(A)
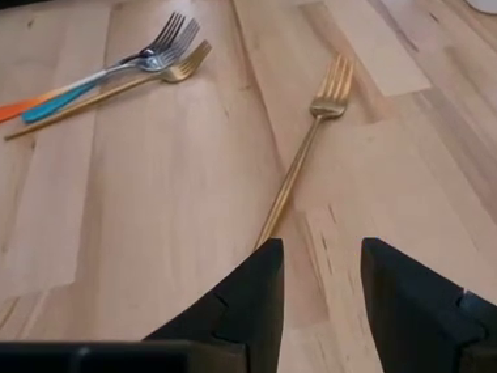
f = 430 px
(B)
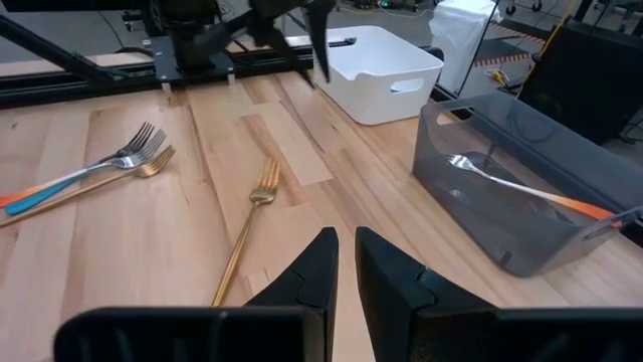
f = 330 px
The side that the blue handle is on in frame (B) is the left.
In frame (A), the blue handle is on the left.
